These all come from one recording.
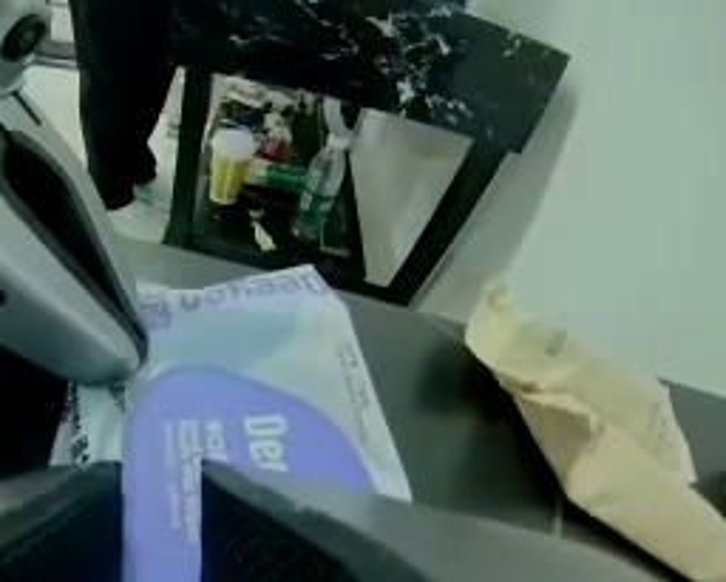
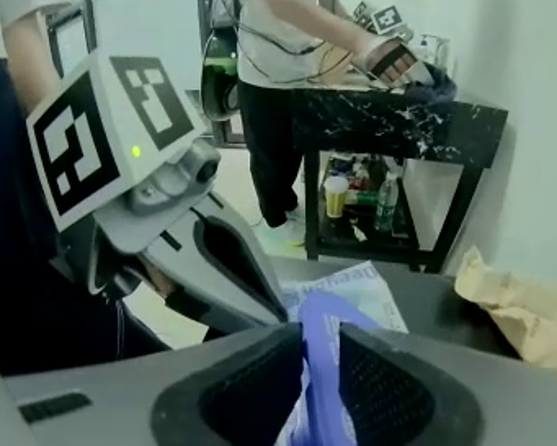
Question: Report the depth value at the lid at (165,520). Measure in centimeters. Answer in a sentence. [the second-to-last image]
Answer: The range from the camera to the lid at (165,520) is 10.9 centimetres.

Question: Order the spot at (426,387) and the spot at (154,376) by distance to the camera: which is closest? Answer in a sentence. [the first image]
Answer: Looking at the spot at (426,387) and the spot at (154,376), what sits nearer the lens is the spot at (154,376).

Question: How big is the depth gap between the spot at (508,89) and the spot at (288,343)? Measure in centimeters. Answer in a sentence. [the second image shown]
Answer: Along the optical axis, the spot at (508,89) is offset behind the spot at (288,343) by 26.8 centimetres.

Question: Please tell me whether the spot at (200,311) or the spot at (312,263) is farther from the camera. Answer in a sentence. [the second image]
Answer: As for the spot at (200,311) and the spot at (312,263), the farther away is the spot at (312,263).

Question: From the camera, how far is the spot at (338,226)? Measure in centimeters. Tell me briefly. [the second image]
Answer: The spot at (338,226) is at a depth of 86.5 centimetres.

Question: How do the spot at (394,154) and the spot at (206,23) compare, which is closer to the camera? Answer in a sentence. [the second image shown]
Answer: Comparing the spot at (394,154) with the spot at (206,23), the nearer to the camera is the spot at (394,154).

